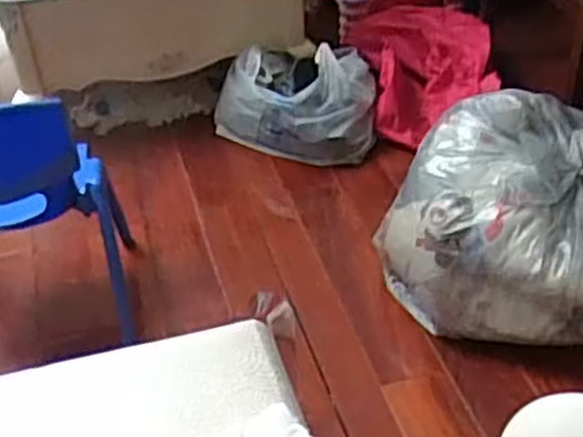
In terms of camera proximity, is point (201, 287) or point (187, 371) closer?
point (187, 371)

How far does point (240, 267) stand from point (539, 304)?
628 mm

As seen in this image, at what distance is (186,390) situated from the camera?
49.7 cm

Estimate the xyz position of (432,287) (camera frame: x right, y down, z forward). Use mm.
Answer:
(251, 123, 1465)

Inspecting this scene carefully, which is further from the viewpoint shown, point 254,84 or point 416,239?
point 254,84

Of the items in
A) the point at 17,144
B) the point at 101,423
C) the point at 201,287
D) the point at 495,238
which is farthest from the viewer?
the point at 201,287

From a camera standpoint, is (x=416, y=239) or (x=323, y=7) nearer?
(x=416, y=239)

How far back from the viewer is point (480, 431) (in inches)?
54.50

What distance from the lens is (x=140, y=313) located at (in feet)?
5.48

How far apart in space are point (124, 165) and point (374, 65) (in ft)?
2.23

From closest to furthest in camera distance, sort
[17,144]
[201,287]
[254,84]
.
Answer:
[17,144], [201,287], [254,84]

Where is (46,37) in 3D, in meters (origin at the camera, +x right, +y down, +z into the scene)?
(-0.580, -0.427, 1.910)

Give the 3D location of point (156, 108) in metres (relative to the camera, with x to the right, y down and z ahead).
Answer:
(-0.374, -0.304, 2.242)

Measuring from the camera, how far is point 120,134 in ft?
6.93

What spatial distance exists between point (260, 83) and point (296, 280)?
575 millimetres

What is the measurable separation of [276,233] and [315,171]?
23.6 centimetres

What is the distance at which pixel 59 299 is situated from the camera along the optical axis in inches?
68.12

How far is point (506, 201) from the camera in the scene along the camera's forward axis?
142.7 cm

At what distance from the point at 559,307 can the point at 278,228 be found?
67.3 centimetres

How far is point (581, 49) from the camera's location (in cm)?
218.3

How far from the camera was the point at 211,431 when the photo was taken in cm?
47.1

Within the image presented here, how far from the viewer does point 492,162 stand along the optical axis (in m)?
1.49

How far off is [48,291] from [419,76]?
42.26 inches
